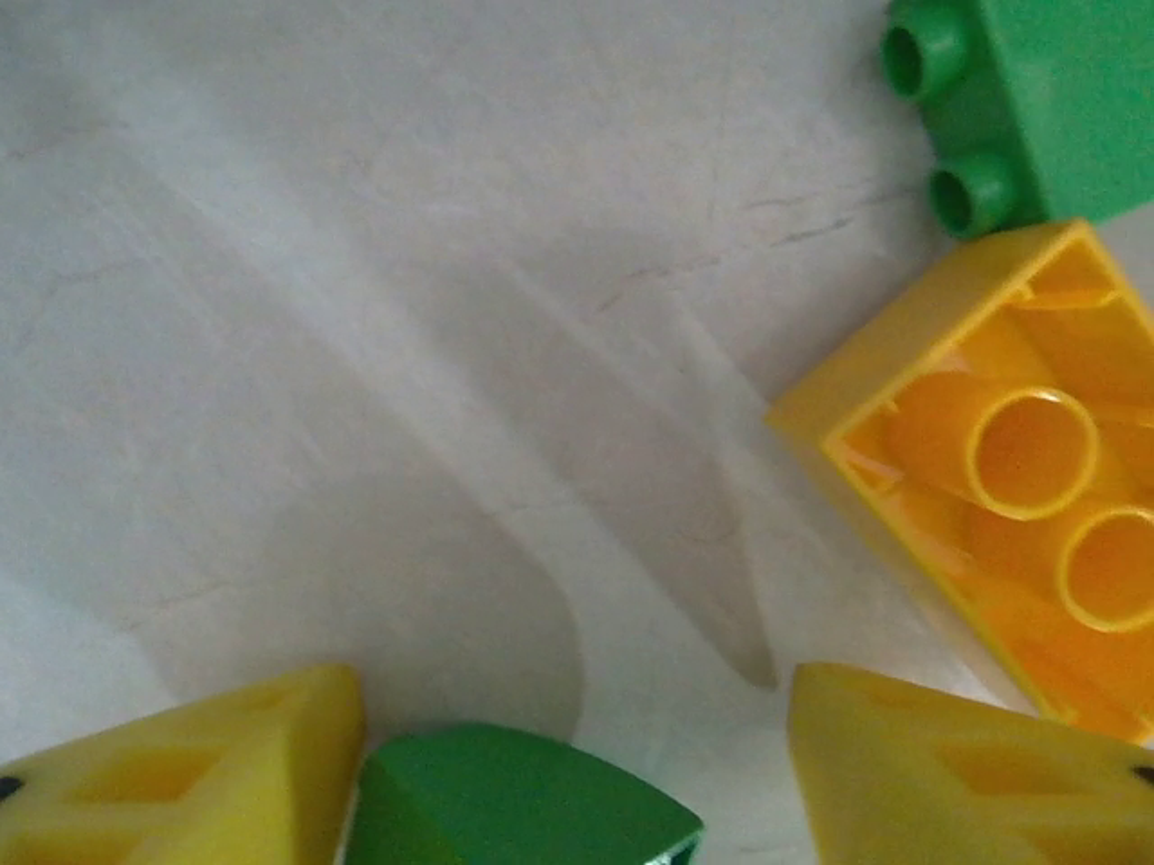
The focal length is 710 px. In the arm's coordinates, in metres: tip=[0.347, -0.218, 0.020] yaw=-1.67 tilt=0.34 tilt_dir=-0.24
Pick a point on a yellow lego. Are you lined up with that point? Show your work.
Yellow lego: at (976, 427)
Spot straight below the gripper: (572, 702)
Gap right in the image ≈ 0.037 m
Gap up in the image ≈ 0.039 m
Image right, in the arm's axes = (cos(yaw), sin(yaw)) = (cos(-1.67), sin(-1.67)) = (-0.099, -0.995)
Image up, in the arm's axes = (-sin(yaw), cos(yaw)) = (0.995, -0.099)
Move = gap right × image right + gap up × image up = 0.037 × (-0.099, -0.995) + 0.039 × (0.995, -0.099) = (0.035, -0.041) m
Target = tip + move = (0.347, -0.218) + (0.035, -0.041) = (0.382, -0.259) m
Length of the move = √(0.035² + (-0.041)²) = 0.054 m
Lined up (within 0.02 m)? 0.054 ≥ 0.02, so no
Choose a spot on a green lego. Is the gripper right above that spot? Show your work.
Green lego: at (478, 793)
Spot straight below the gripper: (572, 702)
Gap right in the image ≈ -0.012 m
Gap up in the image ≈ -0.002 m
Image right, in the arm's axes = (cos(yaw), sin(yaw)) = (cos(-1.67), sin(-1.67)) = (-0.099, -0.995)
Image up, in the arm's axes = (-sin(yaw), cos(yaw)) = (0.995, -0.099)
Move = gap right × image right + gap up × image up = -0.012 × (-0.099, -0.995) + (-0.002) × (0.995, -0.099) = (-0.001, 0.012) m
Target = tip + move = (0.347, -0.218) + (-0.001, 0.012) = (0.346, -0.206) m
Length of the move = √((-0.001)² + 0.012²) = 0.012 m
Lined up (within 0.02 m)? 0.012 < 0.02, so yes
